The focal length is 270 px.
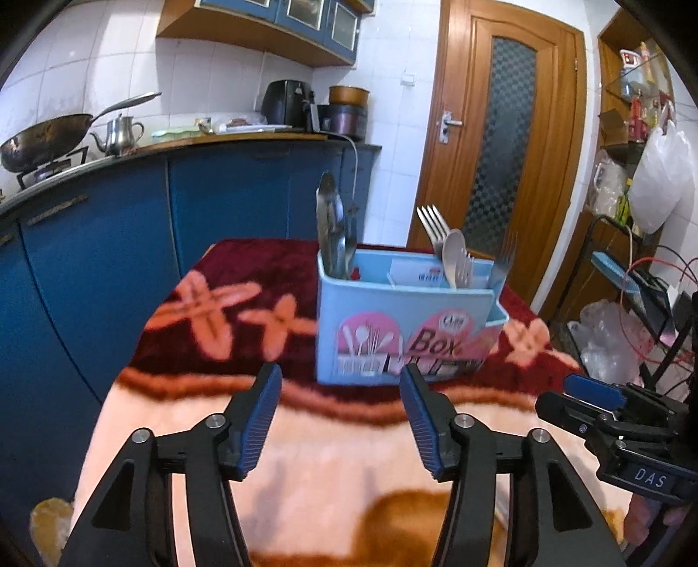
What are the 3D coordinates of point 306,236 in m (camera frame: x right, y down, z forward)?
(-0.155, -0.264, 1.123)

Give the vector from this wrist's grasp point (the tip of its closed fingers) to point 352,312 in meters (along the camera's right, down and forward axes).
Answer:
(0.007, -0.024, 0.067)

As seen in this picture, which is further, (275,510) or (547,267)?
(547,267)

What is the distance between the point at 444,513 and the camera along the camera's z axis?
13.8 centimetres

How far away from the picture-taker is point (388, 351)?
0.220 meters

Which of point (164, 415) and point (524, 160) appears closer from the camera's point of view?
point (164, 415)

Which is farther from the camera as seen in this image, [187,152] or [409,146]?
[409,146]

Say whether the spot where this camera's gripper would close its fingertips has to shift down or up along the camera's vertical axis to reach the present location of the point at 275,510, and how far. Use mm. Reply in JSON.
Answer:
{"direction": "down", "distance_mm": 108}

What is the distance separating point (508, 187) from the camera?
1.125 meters

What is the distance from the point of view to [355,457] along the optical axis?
17.7cm

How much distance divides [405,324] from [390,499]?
0.135 m

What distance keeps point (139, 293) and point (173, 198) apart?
244 mm

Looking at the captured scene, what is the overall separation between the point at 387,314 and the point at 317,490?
0.140 metres

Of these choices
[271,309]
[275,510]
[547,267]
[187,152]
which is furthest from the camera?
[547,267]

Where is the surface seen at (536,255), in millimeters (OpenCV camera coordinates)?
(1070, -237, 1202)

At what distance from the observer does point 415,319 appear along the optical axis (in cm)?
20.5

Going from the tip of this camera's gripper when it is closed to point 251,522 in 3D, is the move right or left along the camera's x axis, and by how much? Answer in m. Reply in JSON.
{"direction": "left", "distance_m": 0.060}

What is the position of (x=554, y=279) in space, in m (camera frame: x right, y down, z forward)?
(1.149, -0.102, 1.136)

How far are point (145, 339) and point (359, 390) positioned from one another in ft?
0.782

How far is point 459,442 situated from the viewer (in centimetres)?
6.8

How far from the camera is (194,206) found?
584 mm

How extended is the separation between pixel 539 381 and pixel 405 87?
155.1 centimetres

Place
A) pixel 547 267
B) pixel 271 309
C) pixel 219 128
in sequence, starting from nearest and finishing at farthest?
pixel 271 309 → pixel 219 128 → pixel 547 267

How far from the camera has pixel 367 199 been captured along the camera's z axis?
60.70 inches

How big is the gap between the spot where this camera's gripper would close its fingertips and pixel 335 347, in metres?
0.087

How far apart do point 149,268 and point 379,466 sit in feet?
2.096

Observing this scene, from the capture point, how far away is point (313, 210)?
1.097m
